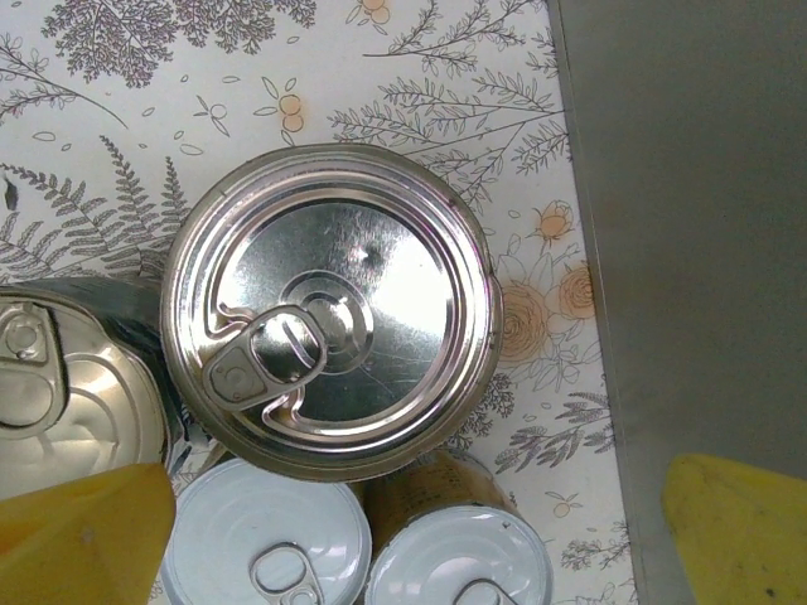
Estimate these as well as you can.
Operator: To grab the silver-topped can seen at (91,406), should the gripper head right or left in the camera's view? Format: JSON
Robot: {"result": "left"}
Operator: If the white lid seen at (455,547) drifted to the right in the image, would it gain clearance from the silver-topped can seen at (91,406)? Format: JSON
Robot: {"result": "yes"}
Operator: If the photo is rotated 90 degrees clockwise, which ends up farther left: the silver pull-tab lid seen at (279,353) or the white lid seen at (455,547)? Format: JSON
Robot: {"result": "the white lid"}
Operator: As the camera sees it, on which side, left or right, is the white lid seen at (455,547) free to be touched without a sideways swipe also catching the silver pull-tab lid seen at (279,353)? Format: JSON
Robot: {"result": "right"}
